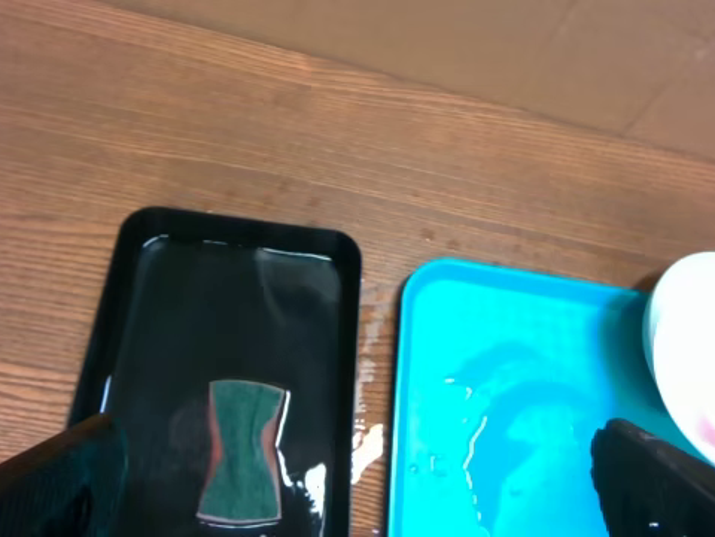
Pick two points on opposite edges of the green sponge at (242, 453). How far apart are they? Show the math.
Real size ≈ 4.5 cm
Edges: (211, 451), (277, 457)
Size in the image = sqrt((277 - 211)^2 + (457 - 451)^2) = 66 px
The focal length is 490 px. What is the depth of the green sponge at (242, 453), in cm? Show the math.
Distance from the camera = focal length * real size / size in the image = 490 * 4.5 / 66 = 33.4 cm
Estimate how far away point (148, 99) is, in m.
0.468
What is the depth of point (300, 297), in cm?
40.9
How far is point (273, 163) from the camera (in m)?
0.465
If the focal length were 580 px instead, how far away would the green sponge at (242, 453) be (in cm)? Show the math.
Distance from the camera = focal length * real size / size in the image = 580 * 4.5 / 66 = 39.5 cm
